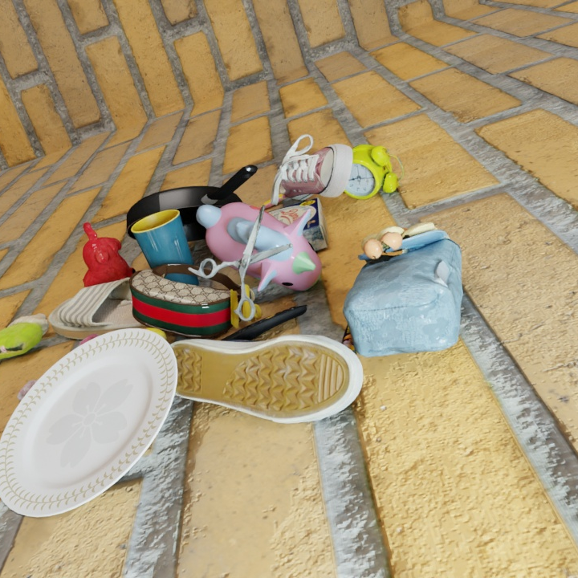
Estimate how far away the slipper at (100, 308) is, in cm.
111.0
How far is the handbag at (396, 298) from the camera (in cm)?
79.2
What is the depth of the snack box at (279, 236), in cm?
116.6
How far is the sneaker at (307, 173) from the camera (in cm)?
125.2
